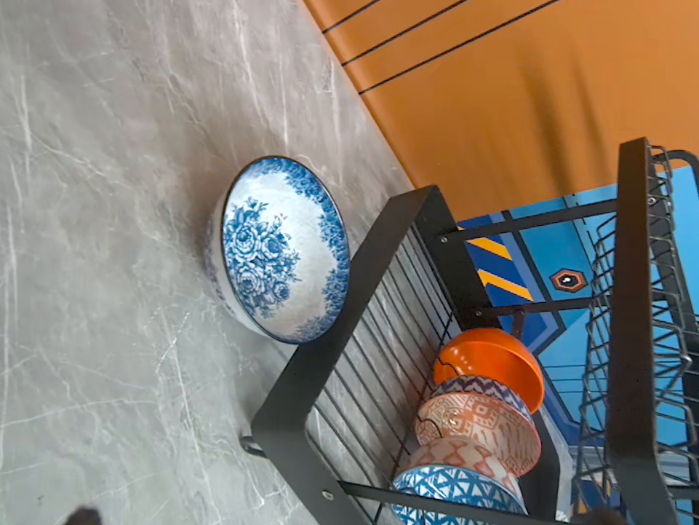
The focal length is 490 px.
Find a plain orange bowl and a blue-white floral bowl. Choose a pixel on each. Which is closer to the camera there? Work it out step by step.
Plain orange bowl: at (492, 354), depth ≈ 49.7 cm
Blue-white floral bowl: at (278, 242), depth ≈ 37.6 cm
Depths: 37.6 < 49.7
Closer: blue-white floral bowl
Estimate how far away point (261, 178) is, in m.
0.337
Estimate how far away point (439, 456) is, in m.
0.402
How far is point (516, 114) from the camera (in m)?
0.514
